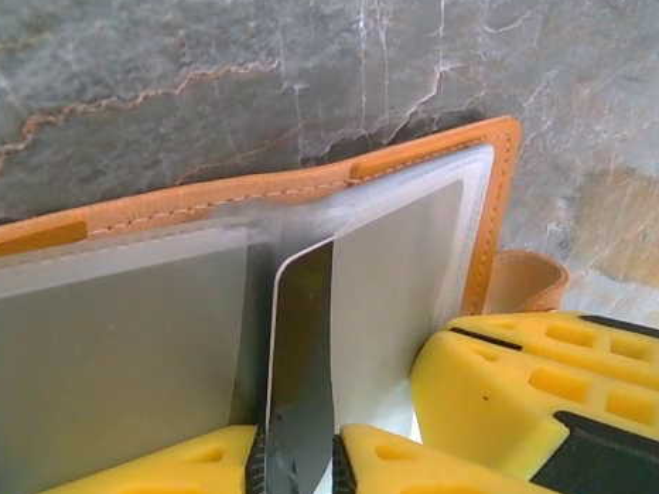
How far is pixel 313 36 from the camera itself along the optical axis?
8.4 cm

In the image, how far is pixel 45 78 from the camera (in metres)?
0.059

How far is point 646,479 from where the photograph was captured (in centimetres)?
8.9

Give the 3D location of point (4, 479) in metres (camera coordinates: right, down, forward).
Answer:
(-0.038, 0.028, 0.063)

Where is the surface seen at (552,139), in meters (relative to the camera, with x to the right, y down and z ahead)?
(0.062, -0.030, 0.158)

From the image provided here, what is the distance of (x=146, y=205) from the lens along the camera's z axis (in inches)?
2.81

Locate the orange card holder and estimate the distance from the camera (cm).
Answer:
(270, 193), 8.6 cm

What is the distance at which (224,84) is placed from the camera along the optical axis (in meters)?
0.075

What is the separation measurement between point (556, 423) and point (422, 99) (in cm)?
6.3

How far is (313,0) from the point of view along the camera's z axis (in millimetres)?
81

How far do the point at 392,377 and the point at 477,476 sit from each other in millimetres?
50

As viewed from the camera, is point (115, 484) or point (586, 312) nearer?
point (115, 484)

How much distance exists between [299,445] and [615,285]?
0.720 feet

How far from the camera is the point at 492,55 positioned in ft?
0.398

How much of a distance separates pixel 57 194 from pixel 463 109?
0.282 feet

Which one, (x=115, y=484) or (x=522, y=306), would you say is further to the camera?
(x=522, y=306)

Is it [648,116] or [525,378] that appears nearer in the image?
[525,378]

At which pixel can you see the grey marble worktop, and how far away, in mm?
(129,16), 63 mm

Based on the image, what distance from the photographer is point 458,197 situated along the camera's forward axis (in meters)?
0.120
